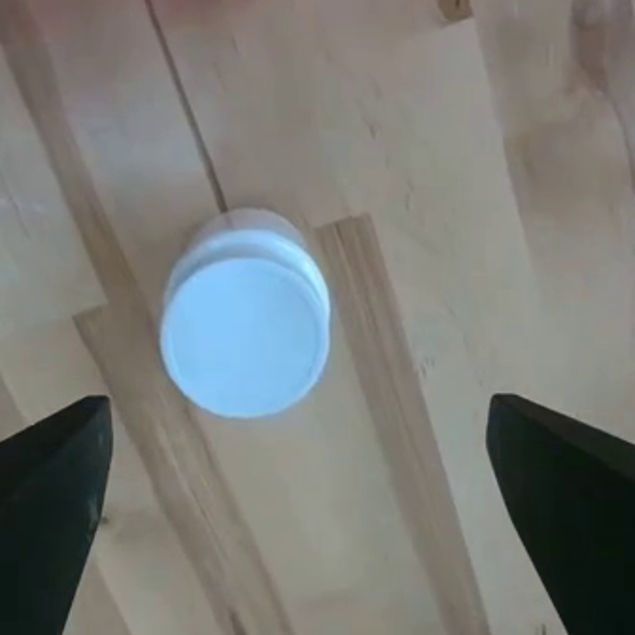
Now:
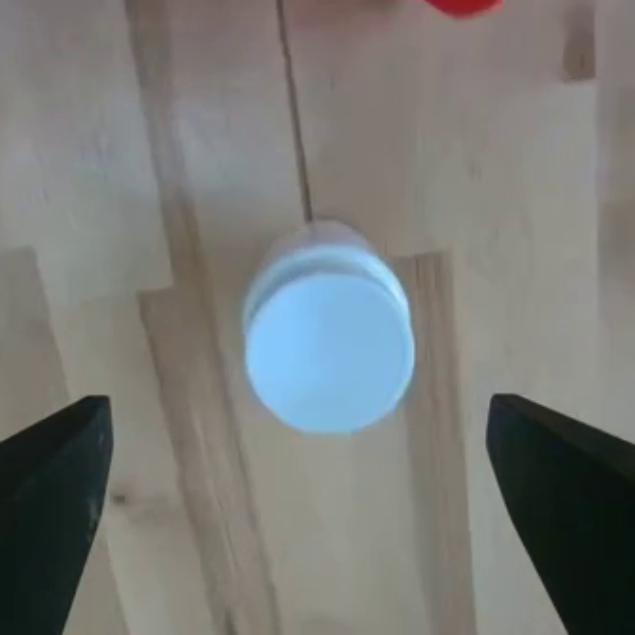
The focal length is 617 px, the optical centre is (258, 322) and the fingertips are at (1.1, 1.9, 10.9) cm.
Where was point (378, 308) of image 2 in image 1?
[279, 284]
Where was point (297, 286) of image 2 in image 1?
[198, 277]
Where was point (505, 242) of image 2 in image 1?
[420, 194]
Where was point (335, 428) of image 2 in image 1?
[265, 409]
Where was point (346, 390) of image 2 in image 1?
[268, 370]
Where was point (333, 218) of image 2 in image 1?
[246, 204]
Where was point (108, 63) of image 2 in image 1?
out of view
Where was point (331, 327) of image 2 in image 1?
[238, 311]
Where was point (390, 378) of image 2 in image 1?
[306, 350]
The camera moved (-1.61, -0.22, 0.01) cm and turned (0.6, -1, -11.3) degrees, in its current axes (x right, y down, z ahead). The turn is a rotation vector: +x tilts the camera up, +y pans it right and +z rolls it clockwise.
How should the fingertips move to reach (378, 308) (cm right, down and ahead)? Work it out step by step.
In image 1: (279, 284)
Lens distortion: small
Corrected for the turn = (279, 284) rotated by (-0.6, 1, 11.3) degrees = (296, 296)
Shift in x = 296 - 378 = -82 px
Pixels from centre = 296 - 258 = 38 px
Depth = (focal length * move right - pixels from centre * move ahead) / shift = (617 * (-1.61) - 38 * 0.01) / (-82) = (-993.37 - 0.38) / (-82) = -993.75 / (-82) = 12.1 cm
Right of the camera = (x - centre x) * depth / focal length = (378 - 258) * 12.1 / 617 = 2.4 cm
Down from the camera = (y - centre y) * depth / focal length = (308 - 322) * 12.1 / 617 = -0.3 cm
From the fingertips = (right, down, depth) - fingertips = (2.4, -0.3, 12.1) - (1.1, 1.9, 10.9) = (1.3, -2.2, 1.2) cm
If I closed now, would that point be between the fingertips? no
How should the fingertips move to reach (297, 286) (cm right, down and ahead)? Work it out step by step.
In image 1: (198, 277)
Lens distortion: small
Corrected for the turn = (198, 277) rotated by (-0.6, 1, 11.3) degrees = (218, 274)
Shift in x = 218 - 297 = -79 px
Pixels from centre = 218 - 258 = -40 px
Depth = (focal length * move right - pixels from centre * move ahead) / shift = (617 * (-1.61) - (-40) * 0.01) / (-79) = (-993.37 - (-0.4)) / (-79) = -992.97 / (-79) = 12.6 cm
Right of the camera = (x - centre x) * depth / focal length = (297 - 258) * 12.6 / 617 = 0.8 cm
Down from the camera = (y - centre y) * depth / focal length = (286 - 322) * 12.6 / 617 = -0.7 cm
From the fingertips = (right, down, depth) - fingertips = (0.8, -0.7, 12.6) - (1.1, 1.9, 10.9) = (-0.3, -2.6, 1.7) cm
If I closed now, would that point be between the fingertips? no
